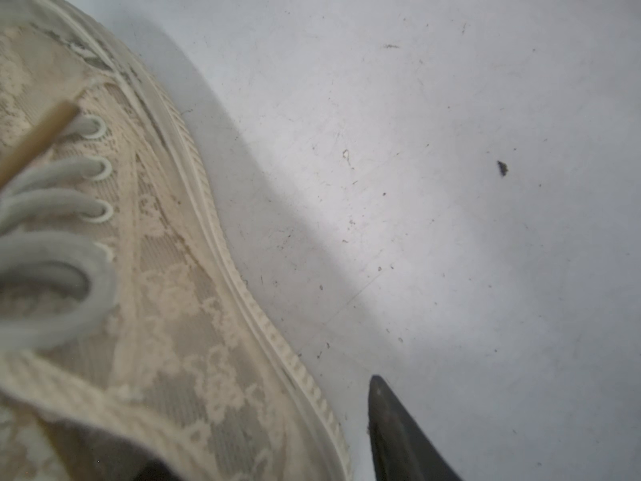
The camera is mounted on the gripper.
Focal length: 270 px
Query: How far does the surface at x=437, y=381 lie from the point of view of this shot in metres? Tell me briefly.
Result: 0.126 meters or so.
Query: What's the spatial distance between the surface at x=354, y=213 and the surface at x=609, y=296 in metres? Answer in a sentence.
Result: I get 0.123 meters.
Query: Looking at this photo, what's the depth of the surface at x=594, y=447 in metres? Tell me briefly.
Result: Around 0.127 meters.
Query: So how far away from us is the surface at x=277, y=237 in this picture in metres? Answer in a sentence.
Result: I'd estimate 0.129 meters.
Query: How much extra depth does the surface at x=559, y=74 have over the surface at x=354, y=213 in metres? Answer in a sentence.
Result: That's about 0.020 meters.
